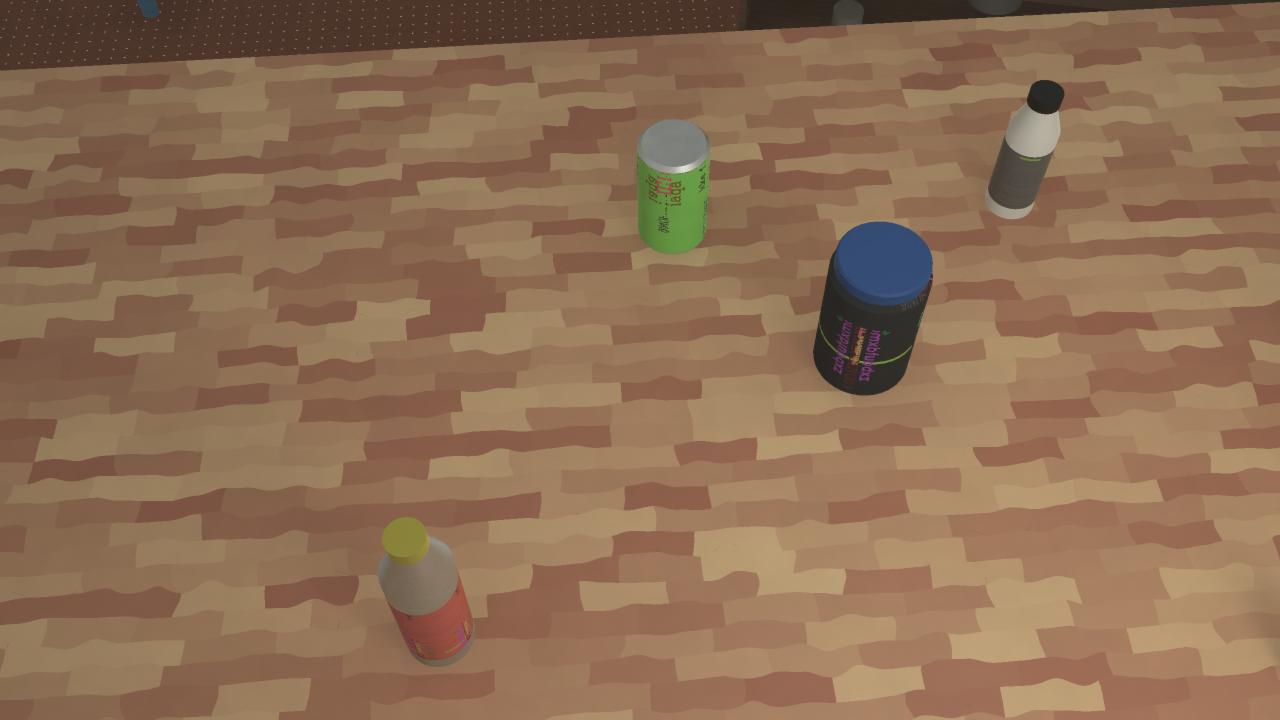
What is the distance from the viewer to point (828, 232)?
1.226 m

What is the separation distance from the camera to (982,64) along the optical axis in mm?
1352

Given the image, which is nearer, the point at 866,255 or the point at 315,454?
the point at 866,255

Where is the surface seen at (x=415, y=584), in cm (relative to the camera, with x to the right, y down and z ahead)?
(-15.5, 15.5, 87.5)

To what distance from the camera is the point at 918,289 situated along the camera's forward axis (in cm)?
100.5

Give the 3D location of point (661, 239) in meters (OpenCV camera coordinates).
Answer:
(0.020, -0.114, 1.192)

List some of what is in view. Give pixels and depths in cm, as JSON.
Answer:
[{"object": "jar", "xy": [872, 307], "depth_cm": 101.3}]

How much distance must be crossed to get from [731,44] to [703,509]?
0.565 m

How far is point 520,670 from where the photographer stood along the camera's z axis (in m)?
0.985

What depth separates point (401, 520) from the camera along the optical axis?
863 mm

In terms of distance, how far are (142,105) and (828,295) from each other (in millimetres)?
767

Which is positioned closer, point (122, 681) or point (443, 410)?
point (122, 681)

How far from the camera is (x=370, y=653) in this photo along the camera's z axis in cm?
99.4

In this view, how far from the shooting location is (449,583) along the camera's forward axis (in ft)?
2.932

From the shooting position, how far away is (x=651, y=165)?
111.7 centimetres

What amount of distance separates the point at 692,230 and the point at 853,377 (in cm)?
21.4

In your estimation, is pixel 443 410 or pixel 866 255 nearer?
pixel 866 255

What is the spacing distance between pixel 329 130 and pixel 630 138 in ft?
1.024
